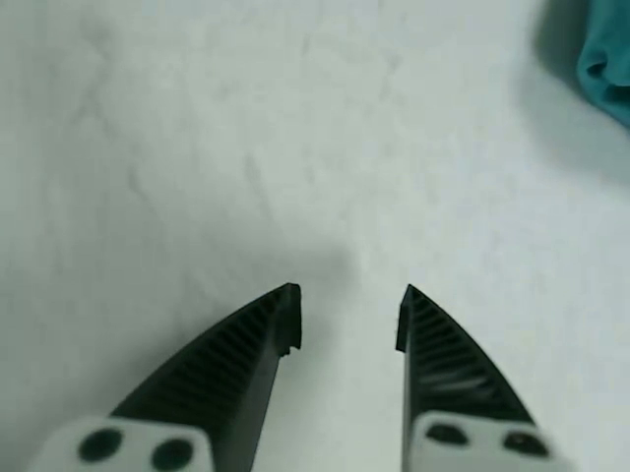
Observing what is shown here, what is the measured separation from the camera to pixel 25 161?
14.1 centimetres

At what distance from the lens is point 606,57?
15.0cm

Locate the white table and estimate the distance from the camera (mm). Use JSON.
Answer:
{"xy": [198, 147], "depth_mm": 150}

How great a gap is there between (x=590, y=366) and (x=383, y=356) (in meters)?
0.08

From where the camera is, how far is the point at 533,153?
0.17m

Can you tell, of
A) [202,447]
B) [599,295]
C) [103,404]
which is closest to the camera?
[202,447]

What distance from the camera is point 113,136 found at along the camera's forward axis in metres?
0.15

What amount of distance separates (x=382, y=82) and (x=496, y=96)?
0.148ft

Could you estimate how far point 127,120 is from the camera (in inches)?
5.84

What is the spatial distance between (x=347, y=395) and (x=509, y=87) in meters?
0.13

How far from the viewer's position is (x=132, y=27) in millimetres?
154

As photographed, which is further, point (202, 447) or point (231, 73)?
point (231, 73)

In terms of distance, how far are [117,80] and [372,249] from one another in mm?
104

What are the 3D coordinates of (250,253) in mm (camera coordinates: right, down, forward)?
(-25, 6, 148)

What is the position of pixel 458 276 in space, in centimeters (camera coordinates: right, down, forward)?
(4.7, 1.4, 15.7)

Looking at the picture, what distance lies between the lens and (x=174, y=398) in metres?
0.09

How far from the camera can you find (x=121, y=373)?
5.36 inches

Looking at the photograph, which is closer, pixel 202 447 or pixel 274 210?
pixel 202 447
